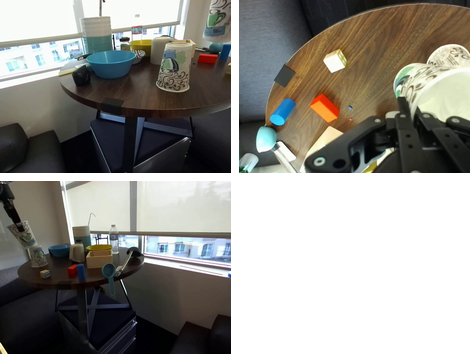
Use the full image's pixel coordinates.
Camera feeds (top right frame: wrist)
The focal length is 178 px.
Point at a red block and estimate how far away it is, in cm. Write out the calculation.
Pixel: (324, 108)
Opposite edges: (314, 98), (335, 119)
Size in the image = sqrt((335 - 314)^2 + (119 - 98)^2) = 30 px
Physical size ≈ 6.7 cm
Distance = focal length * physical size / size in the image = 178 * 6.7 / 30 = 39.8 cm
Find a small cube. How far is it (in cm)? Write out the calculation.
Pixel: (335, 61)
Opposite edges: (326, 65), (344, 56)
Size in the image = sqrt((344 - 326)^2 + (65 - 56)^2) = 20 px
Physical size ≈ 3.9 cm
Distance = focal length * physical size / size in the image = 178 * 3.9 / 20 = 34.7 cm
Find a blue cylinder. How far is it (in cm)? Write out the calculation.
Pixel: (282, 111)
Opposite edges: (274, 124), (293, 100)
Size in the image = sqrt((293 - 274)^2 + (124 - 100)^2) = 31 px
Physical size ≈ 6.5 cm
Distance = focal length * physical size / size in the image = 178 * 6.5 / 31 = 37.3 cm
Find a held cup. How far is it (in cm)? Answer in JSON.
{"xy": [469, 100], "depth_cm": 18.7}
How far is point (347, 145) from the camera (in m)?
0.096
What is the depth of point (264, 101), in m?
1.208
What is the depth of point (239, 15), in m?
0.912
